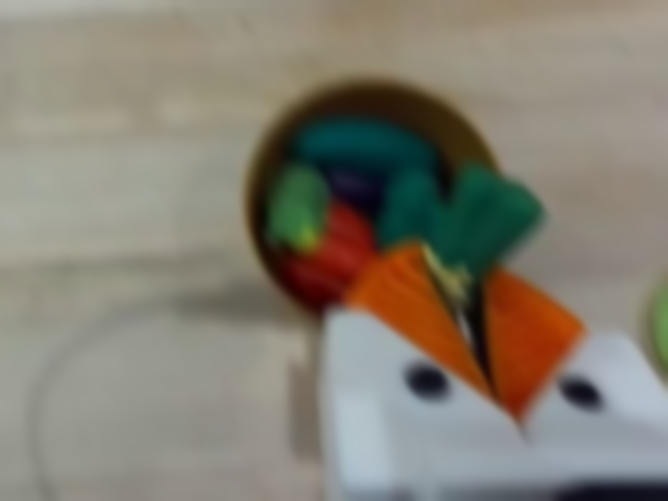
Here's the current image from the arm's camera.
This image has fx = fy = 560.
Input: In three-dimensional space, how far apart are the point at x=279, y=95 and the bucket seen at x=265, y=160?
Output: Roughly 12.2 cm.
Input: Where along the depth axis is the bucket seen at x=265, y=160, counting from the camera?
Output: About 30.4 cm from the camera.
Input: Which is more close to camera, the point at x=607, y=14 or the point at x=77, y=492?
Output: The point at x=77, y=492 is in front.
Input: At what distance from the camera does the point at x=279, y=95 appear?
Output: Approximately 40.8 cm.
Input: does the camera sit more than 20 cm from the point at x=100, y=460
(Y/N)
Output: Y
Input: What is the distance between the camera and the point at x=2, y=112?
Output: 39.1 cm from the camera.
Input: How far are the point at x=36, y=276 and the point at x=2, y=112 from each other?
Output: Around 12.5 cm, point to point.
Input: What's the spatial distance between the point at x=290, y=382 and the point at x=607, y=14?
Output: 36.6 cm
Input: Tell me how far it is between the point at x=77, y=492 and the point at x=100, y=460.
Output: The distance is about 2.3 cm.
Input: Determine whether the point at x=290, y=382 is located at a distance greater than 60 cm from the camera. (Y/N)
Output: N
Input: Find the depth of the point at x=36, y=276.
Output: The camera is 37.0 cm from the point at x=36, y=276.
